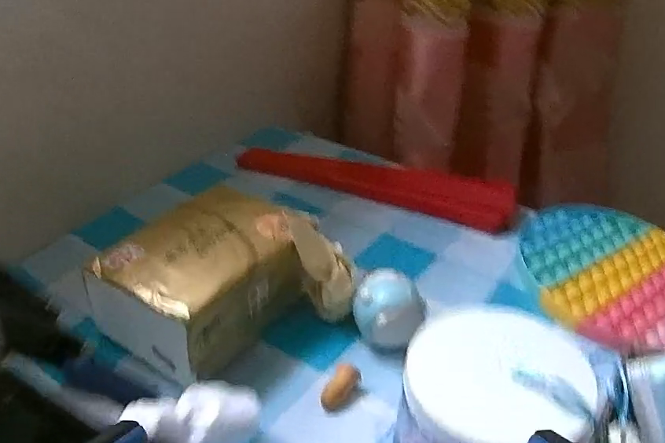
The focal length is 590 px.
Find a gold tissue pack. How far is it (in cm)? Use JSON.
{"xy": [186, 293], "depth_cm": 32.9}
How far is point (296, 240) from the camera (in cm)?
38.2
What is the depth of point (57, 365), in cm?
23.4
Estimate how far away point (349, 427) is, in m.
0.34
